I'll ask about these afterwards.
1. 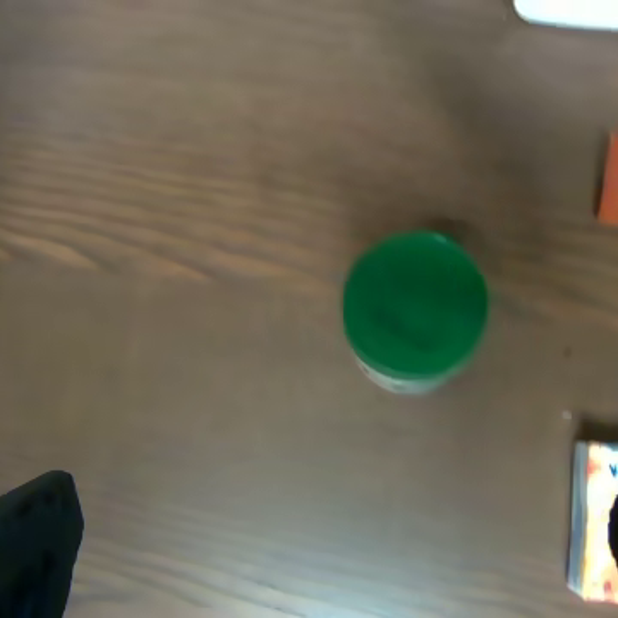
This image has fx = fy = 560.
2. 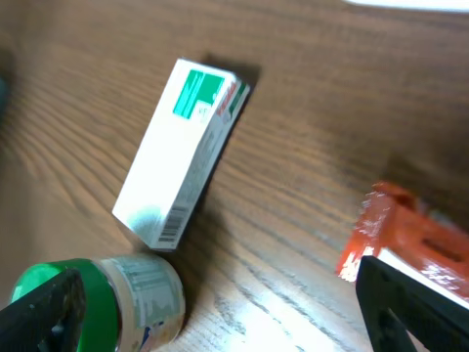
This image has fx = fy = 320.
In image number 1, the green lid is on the right.
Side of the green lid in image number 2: left.
